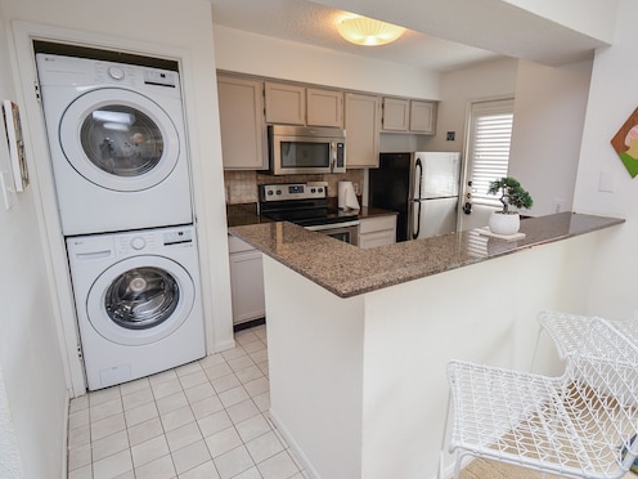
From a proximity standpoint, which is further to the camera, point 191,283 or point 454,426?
point 191,283

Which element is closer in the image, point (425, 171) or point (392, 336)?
point (392, 336)

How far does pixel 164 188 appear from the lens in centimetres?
236

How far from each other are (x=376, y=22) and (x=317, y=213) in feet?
5.72

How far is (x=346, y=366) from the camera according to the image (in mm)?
1275

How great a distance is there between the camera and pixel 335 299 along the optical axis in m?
1.28

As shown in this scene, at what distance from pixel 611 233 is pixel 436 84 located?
2768 millimetres

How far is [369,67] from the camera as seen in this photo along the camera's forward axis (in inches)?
139

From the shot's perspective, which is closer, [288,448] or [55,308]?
[288,448]

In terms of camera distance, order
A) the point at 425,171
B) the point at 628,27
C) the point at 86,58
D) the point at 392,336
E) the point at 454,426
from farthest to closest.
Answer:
the point at 425,171, the point at 86,58, the point at 628,27, the point at 392,336, the point at 454,426

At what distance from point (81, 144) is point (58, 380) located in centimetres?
130

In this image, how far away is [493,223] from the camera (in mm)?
1547

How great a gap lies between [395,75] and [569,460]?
3.66 meters

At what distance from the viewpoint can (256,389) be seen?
7.67ft

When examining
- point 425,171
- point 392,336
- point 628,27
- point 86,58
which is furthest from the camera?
point 425,171

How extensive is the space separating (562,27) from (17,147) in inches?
97.9

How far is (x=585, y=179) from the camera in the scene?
6.54 feet

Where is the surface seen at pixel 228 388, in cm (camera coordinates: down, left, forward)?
(96, 57, 238)

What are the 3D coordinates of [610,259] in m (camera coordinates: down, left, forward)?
(0.12, -1.75, 1.93)

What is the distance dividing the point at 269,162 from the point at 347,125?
954mm

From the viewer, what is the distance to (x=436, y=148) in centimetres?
419

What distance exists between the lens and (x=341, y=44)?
10.2ft

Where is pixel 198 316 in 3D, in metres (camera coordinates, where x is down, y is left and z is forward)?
(0.54, 0.84, 2.63)
